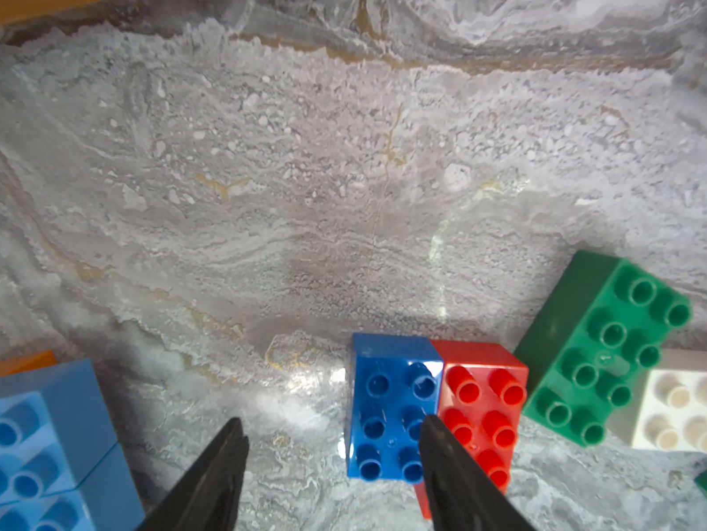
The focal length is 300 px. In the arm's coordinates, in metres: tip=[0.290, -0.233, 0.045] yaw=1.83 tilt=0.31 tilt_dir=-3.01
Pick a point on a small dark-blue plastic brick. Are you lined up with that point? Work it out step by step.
Small dark-blue plastic brick: at (391, 410)
Going straight down, the gripper lands at: (331, 374)
Error right in the image ≈ 0.021 m
Error up in the image ≈ -0.003 m
Image right, in the arm's axes = (cos(yaw), sin(yaw)) = (cos(1.83), sin(1.83)) = (-0.256, 0.967)
Image up, in the arm's axes = (-sin(yaw), cos(yaw)) = (-0.967, -0.256)
Move = error right × image right + error up × image up = 0.021 × (-0.256, 0.967) + (-0.003) × (-0.967, -0.256) = (-0.002, 0.021) m
New position = tip + move = (0.290, -0.233) + (-0.002, 0.021) = (0.288, -0.212) m
Distance to move = √((-0.002)² + 0.021²) = 0.021 m
Lined up (within 0.02 m)? 0.021 ≥ 0.02, so no
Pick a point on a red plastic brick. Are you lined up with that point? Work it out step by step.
Red plastic brick: at (482, 399)
Going straight down, the gripper lands at: (331, 374)
Error right in the image ≈ 0.055 m
Error up in the image ≈ 0.000 m
Image right, in the arm's axes = (cos(yaw), sin(yaw)) = (cos(1.83), sin(1.83)) = (-0.256, 0.967)
Image up, in the arm's axes = (-sin(yaw), cos(yaw)) = (-0.967, -0.256)
Move = error right × image right + error up × image up = 0.055 × (-0.256, 0.967) + 0.000 × (-0.967, -0.256) = (-0.014, 0.053) m
New position = tip + move = (0.290, -0.233) + (-0.014, 0.053) = (0.276, -0.180) m
Distance to move = √((-0.014)² + 0.053²) = 0.055 m
Lined up (within 0.02 m)? 0.055 ≥ 0.02, so no
